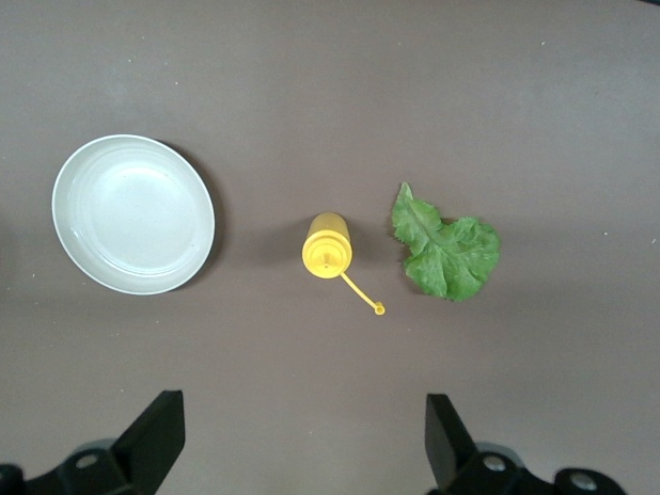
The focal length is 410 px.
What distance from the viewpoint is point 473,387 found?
58.2cm

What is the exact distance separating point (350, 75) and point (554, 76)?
0.242 meters

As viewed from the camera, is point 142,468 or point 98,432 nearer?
point 142,468

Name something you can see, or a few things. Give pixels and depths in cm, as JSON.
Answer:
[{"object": "yellow squeeze bottle", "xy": [327, 245], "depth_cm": 38.4}, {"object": "beige plate", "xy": [132, 213], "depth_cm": 52.4}, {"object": "green lettuce leaf", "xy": [449, 251], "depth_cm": 52.3}]

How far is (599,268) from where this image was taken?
538 millimetres

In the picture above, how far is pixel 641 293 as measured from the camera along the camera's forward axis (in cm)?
54.6

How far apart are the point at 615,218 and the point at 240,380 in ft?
1.796

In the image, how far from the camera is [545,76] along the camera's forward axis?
485 millimetres

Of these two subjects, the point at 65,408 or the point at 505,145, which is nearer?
the point at 505,145

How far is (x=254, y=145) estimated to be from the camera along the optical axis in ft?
1.669

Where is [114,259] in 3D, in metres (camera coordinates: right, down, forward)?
(-0.279, 0.016, 0.537)

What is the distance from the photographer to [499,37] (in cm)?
47.7

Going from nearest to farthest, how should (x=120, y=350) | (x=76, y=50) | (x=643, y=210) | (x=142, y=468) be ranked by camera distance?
(x=142, y=468) → (x=76, y=50) → (x=643, y=210) → (x=120, y=350)

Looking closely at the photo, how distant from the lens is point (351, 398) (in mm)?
589

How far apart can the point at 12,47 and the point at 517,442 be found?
2.765 feet

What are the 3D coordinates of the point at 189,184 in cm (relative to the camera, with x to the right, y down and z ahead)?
(-17.2, -7.8, 50.8)

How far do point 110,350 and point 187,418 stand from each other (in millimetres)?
147

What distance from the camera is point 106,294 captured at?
55.8 centimetres
